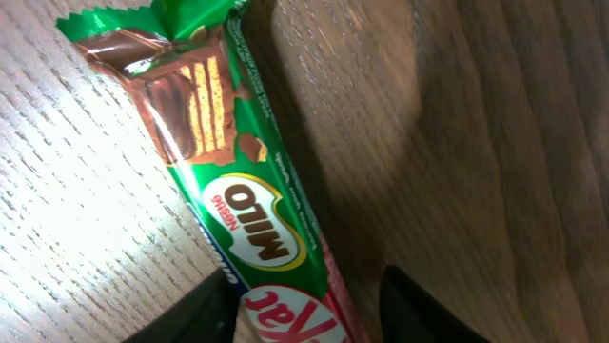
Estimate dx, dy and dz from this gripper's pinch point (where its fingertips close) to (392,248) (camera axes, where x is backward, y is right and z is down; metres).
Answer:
(-0.004, 0.029, -0.009)

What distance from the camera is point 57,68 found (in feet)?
0.257

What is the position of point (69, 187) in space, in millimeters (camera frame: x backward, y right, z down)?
(-87, -67, 4)

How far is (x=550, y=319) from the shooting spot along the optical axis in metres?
0.113

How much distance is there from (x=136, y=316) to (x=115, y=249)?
0.082 feet

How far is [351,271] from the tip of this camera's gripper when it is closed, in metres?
0.016

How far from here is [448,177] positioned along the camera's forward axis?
0.094 meters

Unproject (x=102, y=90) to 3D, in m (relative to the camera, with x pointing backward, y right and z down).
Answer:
(-0.080, -0.054, -0.021)

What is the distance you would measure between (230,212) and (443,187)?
6.5cm

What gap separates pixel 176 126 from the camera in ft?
0.204

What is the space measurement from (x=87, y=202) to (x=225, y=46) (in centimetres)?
6.4

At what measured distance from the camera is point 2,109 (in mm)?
80

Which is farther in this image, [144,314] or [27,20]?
[144,314]

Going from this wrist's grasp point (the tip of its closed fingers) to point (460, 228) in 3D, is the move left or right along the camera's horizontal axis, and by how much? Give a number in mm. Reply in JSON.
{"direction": "right", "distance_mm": 50}

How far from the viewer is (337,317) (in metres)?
0.080

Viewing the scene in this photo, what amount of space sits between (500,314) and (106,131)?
5.58 inches

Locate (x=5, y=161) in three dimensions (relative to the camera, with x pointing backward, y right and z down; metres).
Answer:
(-0.084, -0.083, -0.003)

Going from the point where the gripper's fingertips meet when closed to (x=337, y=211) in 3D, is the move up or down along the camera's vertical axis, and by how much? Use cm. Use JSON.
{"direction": "up", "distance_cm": 2.2}

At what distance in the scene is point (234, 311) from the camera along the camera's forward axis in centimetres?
9.0

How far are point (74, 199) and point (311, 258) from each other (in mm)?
70

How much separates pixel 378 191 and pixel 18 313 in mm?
119

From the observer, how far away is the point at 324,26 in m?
0.081

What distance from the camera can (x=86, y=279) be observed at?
9.5 centimetres
